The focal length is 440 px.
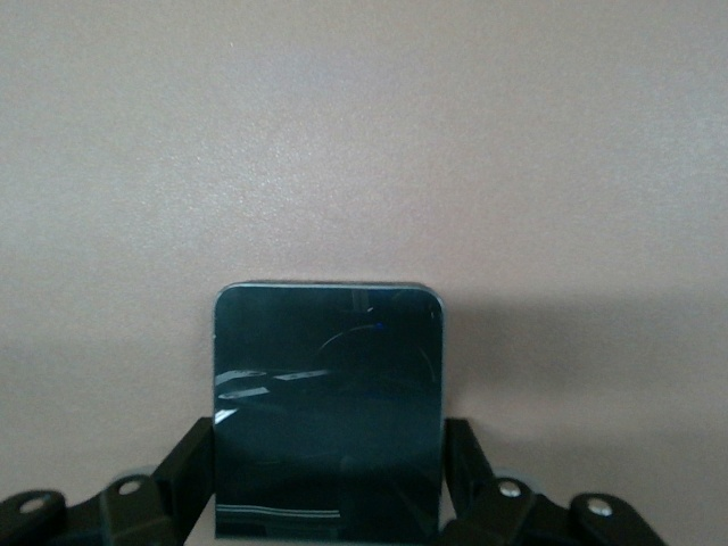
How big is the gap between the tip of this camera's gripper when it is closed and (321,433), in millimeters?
25

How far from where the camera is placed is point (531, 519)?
0.100 metres

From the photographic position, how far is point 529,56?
5.80 inches

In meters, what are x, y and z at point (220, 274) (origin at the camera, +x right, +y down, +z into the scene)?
(-0.052, 0.000, 0.155)

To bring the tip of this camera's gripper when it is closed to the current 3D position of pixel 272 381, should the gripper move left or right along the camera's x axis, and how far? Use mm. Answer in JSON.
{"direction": "left", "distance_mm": 19}

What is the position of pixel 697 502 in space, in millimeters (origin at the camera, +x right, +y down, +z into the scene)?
(111, 76, 146)

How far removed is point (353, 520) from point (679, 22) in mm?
194

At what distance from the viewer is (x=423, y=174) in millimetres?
150

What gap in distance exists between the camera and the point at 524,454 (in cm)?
15.0

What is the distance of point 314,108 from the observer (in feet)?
0.498

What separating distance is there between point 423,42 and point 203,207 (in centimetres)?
9.5

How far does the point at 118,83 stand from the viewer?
0.156 meters

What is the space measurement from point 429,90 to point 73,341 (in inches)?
6.10

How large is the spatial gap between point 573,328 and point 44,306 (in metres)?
0.187

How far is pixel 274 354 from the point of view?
14.1 cm

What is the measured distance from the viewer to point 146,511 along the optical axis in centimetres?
10.0

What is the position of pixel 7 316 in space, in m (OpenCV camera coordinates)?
(-0.131, 0.015, 0.159)

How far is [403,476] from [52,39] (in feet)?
0.639

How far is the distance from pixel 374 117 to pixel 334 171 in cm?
2.3

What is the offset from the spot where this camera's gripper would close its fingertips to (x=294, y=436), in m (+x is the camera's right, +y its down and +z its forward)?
(-0.013, -0.008, -0.023)

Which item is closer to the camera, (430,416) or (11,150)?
(430,416)

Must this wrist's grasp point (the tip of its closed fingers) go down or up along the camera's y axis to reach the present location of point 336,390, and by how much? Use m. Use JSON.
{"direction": "up", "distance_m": 0.023}

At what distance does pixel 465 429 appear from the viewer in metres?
0.140
